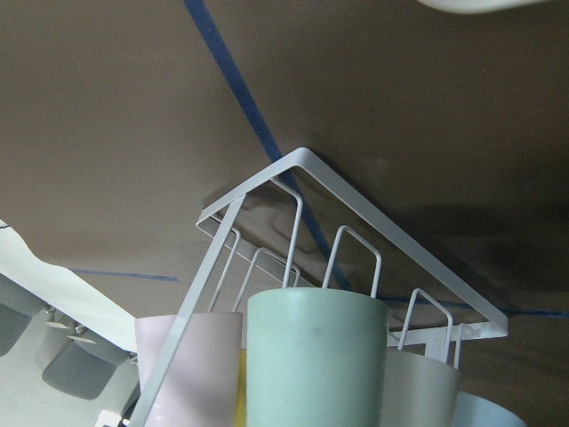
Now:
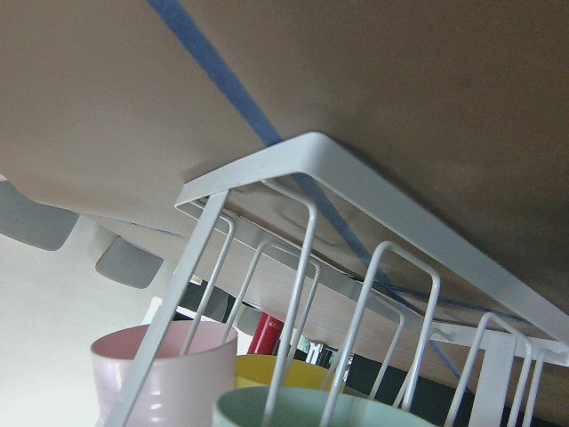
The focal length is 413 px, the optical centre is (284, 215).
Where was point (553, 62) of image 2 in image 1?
[404, 97]
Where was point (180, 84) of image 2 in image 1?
[227, 124]
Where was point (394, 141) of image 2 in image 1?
[344, 148]
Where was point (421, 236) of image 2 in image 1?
[364, 212]
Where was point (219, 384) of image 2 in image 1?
[233, 341]
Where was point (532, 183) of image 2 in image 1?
[414, 166]
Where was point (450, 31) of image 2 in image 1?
[363, 85]
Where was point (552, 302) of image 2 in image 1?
[454, 272]
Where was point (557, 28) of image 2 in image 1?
[401, 82]
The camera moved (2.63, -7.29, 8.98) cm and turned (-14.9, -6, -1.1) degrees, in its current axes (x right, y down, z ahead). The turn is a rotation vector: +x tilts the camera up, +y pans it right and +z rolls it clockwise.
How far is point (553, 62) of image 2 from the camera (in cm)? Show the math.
Same point in image 1: (404, 97)
Lens distortion: small
With the camera's turn undone = (404, 97) rotated by (14.9, 6, 1.1) degrees = (475, -36)
Disparity in y = -36 - 62 = -98 px
Pixels from centre = -36 - 215 = -251 px
Depth = (focal length * move down - pixels from centre * move ahead) / disparity = (413 * (-7.29) - (-251) * 8.98) / (-98) = (-3010.77 - (-2253.98)) / (-98) = -756.79 / (-98) = 7.7 cm
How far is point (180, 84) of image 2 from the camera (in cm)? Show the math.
Same point in image 1: (227, 124)
Lens distortion: small
With the camera's turn undone = (227, 124) rotated by (14.9, 6, 1.1) degrees = (270, 2)
Disparity in x = 270 - 180 = 90 px
Pixels from centre = 270 - 284 = -14 px
Depth = (focal length * move right - pixels from centre * move ahead) / disparity = (413 * 2.63 - (-14) * 8.98) / 90 = (1086.19 - (-125.72)) / 90 = 1211.91 / 90 = 13.5 cm
